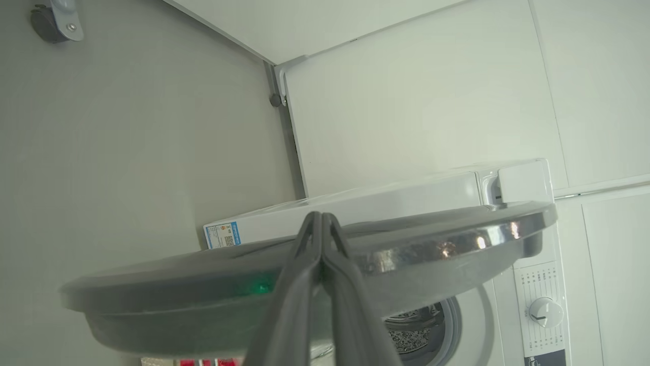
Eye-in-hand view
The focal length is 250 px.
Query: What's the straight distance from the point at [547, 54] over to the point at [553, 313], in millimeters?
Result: Approximately 608 millimeters
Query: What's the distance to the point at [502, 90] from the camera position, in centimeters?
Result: Approximately 65.4 centimeters
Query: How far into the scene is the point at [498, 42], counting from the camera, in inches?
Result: Approximately 25.4 inches
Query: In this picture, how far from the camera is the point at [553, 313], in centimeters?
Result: Approximately 39.4 centimeters
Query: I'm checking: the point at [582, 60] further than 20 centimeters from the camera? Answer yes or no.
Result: Yes
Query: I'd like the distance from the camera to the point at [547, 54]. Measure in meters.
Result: Approximately 0.607 meters
